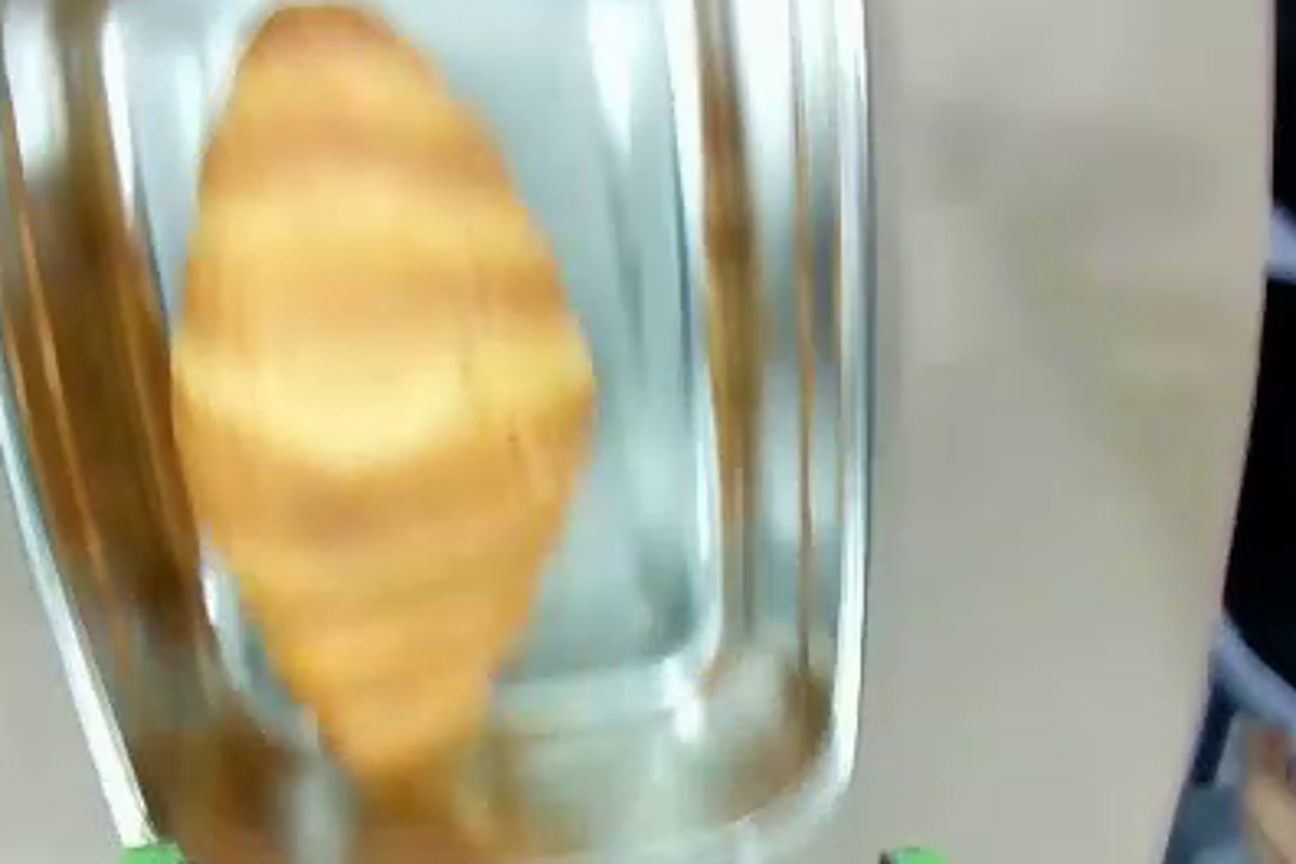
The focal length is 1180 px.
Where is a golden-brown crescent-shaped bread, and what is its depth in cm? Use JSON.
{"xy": [378, 358], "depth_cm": 16.9}
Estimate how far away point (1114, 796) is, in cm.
28.3
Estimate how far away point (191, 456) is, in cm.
18.3
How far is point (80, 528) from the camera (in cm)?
17.6
